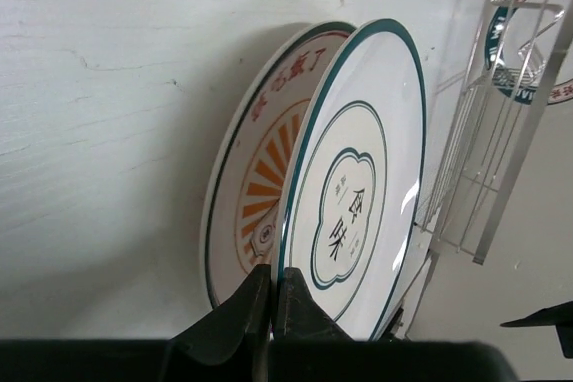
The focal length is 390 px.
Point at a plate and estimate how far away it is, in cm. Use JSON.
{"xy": [252, 161], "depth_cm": 18.4}
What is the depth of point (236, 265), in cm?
20.2
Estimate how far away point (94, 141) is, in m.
0.121
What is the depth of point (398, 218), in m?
0.286
